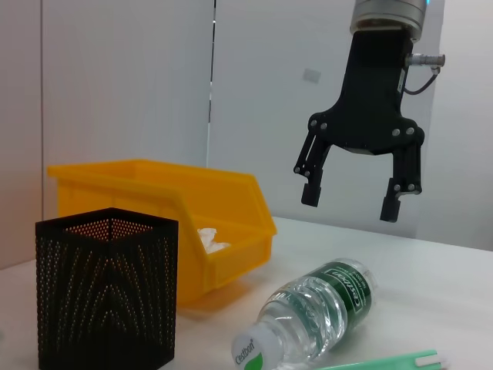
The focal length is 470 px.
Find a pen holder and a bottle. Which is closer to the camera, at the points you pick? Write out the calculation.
Pen holder: pixel (106, 265), depth ≈ 29.5 cm
Bottle: pixel (306, 316), depth ≈ 35.3 cm
Comparison: 29.5 < 35.3
Closer to the camera: pen holder
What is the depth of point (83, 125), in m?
0.618
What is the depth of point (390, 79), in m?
0.348
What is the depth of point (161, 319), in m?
0.347
